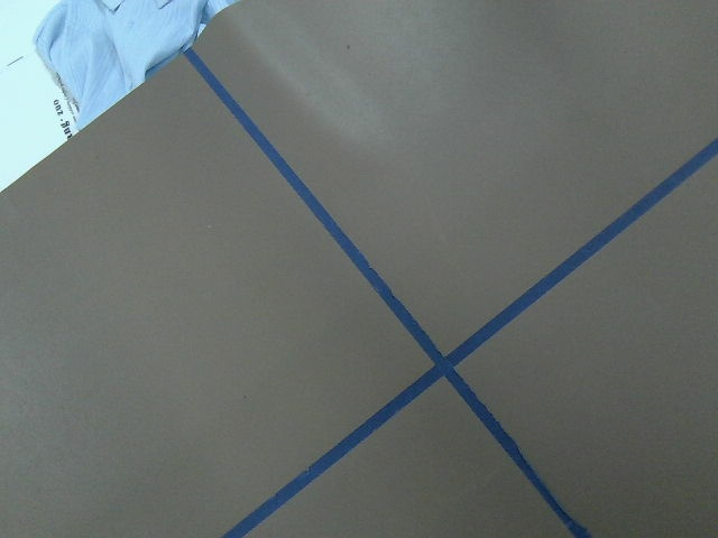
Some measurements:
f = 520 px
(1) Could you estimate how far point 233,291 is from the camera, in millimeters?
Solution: About 450 mm
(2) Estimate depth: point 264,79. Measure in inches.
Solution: About 19.6 in
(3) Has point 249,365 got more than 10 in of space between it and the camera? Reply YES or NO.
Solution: YES
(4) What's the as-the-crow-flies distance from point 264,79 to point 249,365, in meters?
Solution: About 0.270 m
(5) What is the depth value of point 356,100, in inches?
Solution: About 18.8 in
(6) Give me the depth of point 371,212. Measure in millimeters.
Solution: About 447 mm
